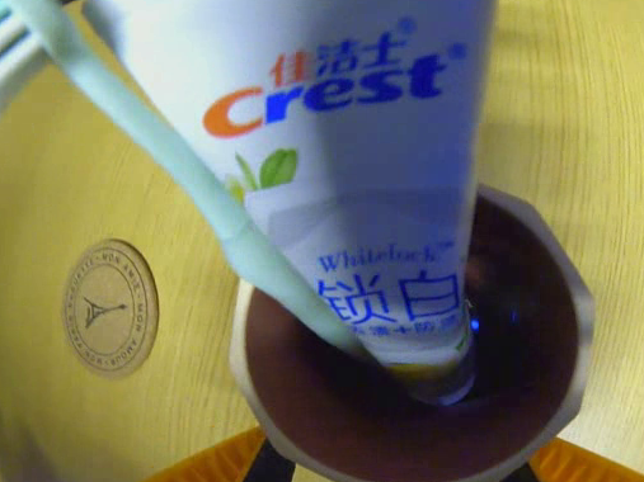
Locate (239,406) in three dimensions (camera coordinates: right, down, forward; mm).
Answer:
(-45, 95, 191)

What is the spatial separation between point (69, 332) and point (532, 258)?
11.23 inches

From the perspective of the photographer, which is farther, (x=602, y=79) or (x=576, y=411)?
(x=602, y=79)

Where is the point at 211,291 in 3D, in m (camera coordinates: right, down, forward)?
(-0.059, 0.030, 0.209)

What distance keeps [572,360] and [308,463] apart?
63 millimetres

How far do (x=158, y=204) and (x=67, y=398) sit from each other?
0.175 meters

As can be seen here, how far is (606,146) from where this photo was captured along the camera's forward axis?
15.8 cm

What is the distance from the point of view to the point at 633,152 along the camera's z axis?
0.153 metres

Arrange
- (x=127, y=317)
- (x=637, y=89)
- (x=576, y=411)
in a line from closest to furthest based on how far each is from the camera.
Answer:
(x=576, y=411)
(x=637, y=89)
(x=127, y=317)

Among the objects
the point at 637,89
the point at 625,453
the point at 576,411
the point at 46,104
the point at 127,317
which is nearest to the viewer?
the point at 576,411

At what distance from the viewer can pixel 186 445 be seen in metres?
0.196

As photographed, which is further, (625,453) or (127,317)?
(127,317)

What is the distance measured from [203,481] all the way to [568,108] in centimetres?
23.3

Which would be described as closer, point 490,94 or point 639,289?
point 639,289

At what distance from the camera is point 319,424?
0.310 feet

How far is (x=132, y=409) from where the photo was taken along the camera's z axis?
0.212 metres

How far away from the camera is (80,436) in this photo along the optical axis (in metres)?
0.224

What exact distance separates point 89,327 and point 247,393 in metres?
0.204

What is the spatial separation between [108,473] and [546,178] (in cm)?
33.8

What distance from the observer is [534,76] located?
177mm

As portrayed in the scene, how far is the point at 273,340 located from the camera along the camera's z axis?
0.319 ft

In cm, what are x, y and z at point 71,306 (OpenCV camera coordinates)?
(-17.7, 5.0, 24.4)

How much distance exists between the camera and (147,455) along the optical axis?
0.666ft
